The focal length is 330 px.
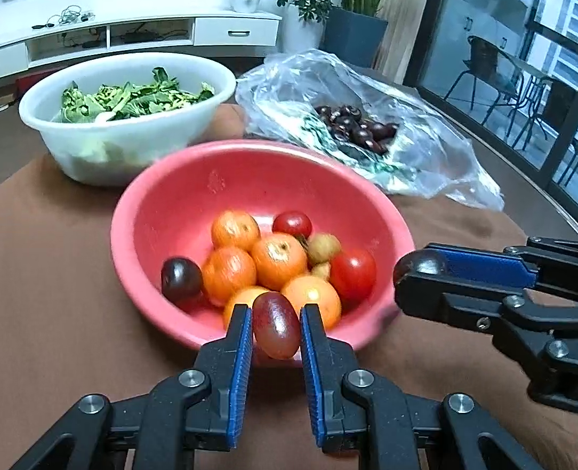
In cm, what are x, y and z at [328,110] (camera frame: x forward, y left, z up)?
(38.7, -5.0, 15.4)

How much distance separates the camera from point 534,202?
5.268 ft

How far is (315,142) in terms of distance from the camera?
30.3cm

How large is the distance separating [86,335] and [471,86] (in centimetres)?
313.3

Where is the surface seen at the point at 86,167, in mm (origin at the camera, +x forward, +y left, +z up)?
(252, 182, 61)

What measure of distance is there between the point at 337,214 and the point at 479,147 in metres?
2.24

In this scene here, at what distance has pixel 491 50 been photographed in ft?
6.81

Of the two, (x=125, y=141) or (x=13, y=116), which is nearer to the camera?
(x=125, y=141)

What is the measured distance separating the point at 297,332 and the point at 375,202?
0.15 m

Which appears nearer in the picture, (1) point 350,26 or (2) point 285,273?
(2) point 285,273

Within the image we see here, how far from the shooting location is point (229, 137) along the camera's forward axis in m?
0.39

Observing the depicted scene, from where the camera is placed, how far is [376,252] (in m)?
0.23

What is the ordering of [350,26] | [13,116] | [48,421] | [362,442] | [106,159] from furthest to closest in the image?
[350,26] > [13,116] > [106,159] > [48,421] > [362,442]

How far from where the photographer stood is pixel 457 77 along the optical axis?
2.44 metres

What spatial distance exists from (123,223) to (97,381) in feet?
0.33

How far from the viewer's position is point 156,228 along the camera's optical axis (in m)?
0.21

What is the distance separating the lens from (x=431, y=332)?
23.8 cm

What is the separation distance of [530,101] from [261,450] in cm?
305.9

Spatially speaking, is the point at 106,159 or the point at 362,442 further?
the point at 106,159

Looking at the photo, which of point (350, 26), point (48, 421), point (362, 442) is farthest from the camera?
point (350, 26)

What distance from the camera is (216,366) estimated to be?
8.4cm

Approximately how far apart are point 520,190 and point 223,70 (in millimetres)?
2022

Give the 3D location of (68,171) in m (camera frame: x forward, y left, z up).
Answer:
(0.263, 0.213, 0.062)
